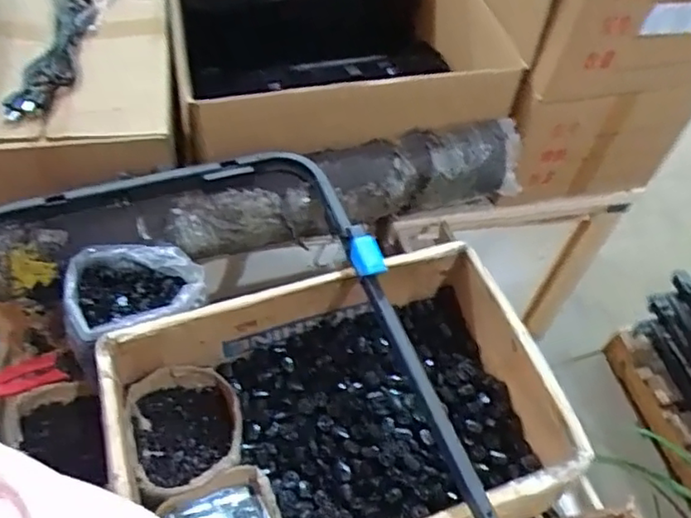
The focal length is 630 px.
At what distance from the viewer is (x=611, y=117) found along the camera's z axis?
1056 mm

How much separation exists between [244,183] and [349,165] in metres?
0.170

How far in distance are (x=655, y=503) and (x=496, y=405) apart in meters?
0.944

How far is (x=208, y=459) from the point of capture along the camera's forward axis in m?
0.815

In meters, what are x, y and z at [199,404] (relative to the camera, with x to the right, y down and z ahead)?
(-0.201, 0.200, 0.872)

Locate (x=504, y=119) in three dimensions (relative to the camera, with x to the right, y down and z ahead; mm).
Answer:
(257, -226, 1026)

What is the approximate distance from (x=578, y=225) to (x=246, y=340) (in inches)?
31.20

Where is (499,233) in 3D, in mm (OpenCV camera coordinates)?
(318, -52, 1310)

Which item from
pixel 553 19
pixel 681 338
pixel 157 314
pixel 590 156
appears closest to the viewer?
pixel 157 314

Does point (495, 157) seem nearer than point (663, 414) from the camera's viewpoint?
Yes

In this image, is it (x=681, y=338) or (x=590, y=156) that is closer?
(x=590, y=156)

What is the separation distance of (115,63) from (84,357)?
0.479m

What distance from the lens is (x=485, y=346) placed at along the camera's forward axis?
2.990 ft

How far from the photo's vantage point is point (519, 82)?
0.992 m

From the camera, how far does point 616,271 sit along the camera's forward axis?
7.090 ft

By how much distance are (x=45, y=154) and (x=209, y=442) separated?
18.27 inches

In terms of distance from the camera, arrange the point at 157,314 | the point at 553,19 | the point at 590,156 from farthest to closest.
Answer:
the point at 590,156, the point at 553,19, the point at 157,314

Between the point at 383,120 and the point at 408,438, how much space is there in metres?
0.486

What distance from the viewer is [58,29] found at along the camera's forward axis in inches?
41.14

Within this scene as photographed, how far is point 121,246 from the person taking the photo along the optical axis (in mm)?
876

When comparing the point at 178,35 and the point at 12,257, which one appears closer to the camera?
the point at 12,257

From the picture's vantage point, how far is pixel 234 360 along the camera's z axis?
89.9 cm

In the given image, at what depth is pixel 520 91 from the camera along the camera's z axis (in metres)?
0.990
